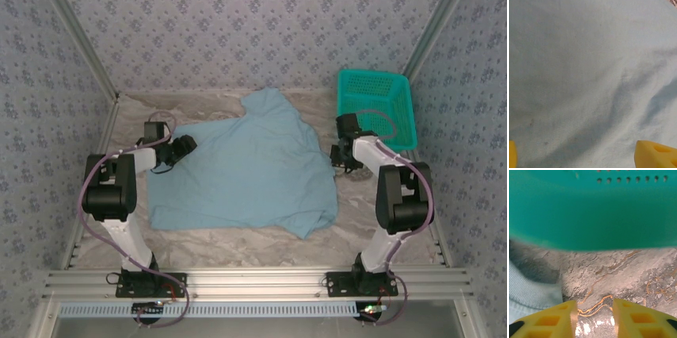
So how far away from us is the inside-out t-shirt at column 561, row 54 in this picture?
11.1 cm
What's the distance to the spot at column 676, row 15 from the camera position?
20.4 cm
Can you tell me which is farther away, the spot at column 546, row 70 or the spot at column 595, row 33?
the spot at column 595, row 33
Work out whether the spot at column 598, row 126 or the spot at column 545, row 8 is the more distant one.
the spot at column 598, row 126
What's the depth of the spot at column 622, row 66 in this frame?
14.8 cm
For this image, determine the depth of the spot at column 602, row 105.
13.4 cm
